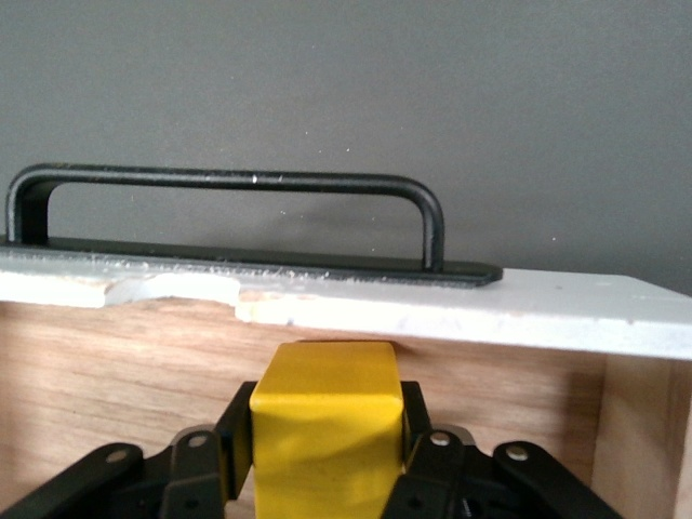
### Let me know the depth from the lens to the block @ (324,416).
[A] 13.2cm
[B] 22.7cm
[A]

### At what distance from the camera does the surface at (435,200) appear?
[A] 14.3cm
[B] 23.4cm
[A]

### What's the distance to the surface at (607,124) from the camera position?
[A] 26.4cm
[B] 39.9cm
[A]

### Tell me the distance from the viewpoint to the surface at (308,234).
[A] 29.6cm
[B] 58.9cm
[A]

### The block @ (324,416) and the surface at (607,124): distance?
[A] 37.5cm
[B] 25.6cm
[B]

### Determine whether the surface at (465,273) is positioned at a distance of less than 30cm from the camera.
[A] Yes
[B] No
[A]

